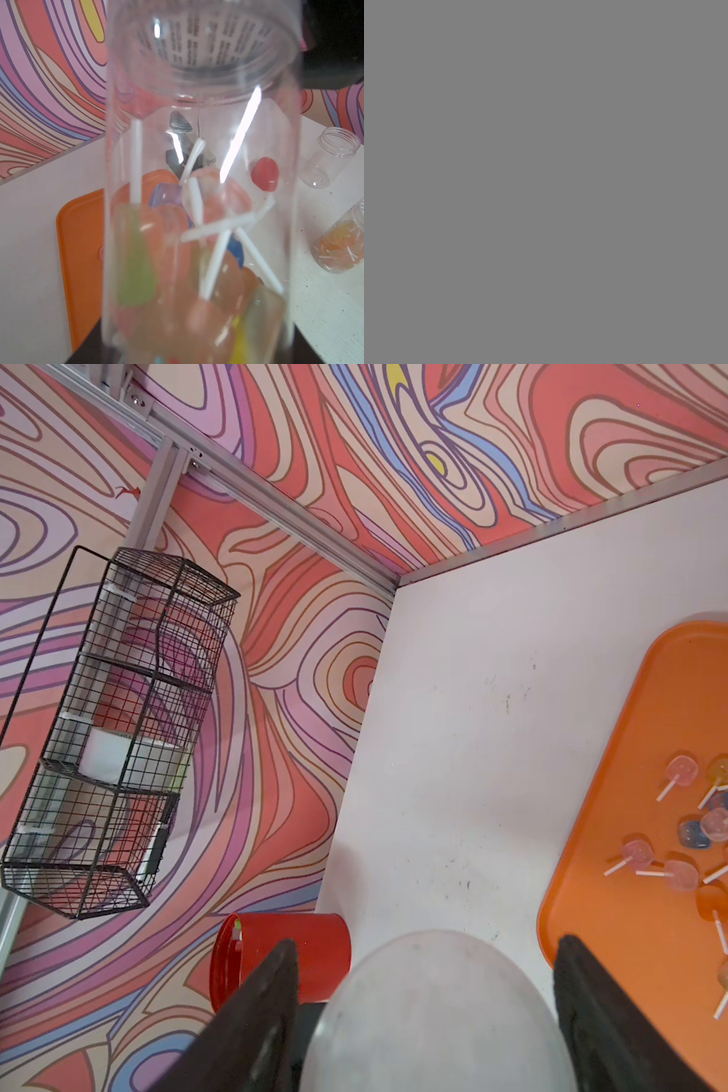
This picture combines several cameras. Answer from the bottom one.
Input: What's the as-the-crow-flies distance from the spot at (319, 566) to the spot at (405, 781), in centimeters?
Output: About 40.0 cm
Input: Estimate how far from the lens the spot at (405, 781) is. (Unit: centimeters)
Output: About 60.2 cm
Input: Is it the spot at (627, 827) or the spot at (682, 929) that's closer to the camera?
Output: The spot at (682, 929)
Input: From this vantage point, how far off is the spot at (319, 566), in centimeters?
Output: About 75.3 cm
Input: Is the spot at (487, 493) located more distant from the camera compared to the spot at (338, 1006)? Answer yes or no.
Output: Yes
